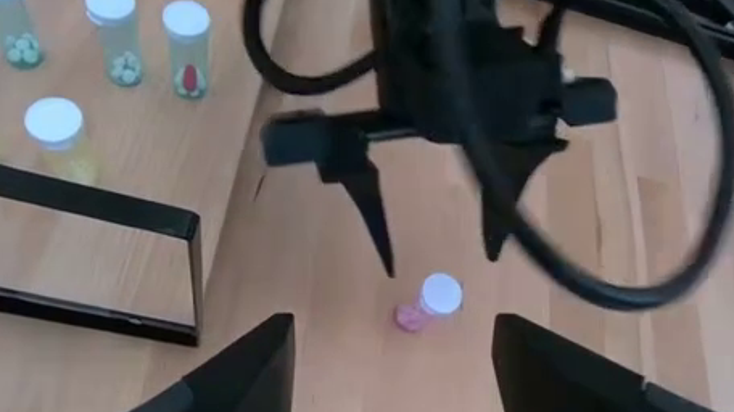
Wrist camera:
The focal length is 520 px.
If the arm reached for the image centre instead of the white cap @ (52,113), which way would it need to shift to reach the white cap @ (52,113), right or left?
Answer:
left
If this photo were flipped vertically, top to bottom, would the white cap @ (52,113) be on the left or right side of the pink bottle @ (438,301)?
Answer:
left
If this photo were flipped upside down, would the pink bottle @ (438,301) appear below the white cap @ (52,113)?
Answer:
no
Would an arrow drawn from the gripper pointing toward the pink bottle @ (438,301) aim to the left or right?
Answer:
right
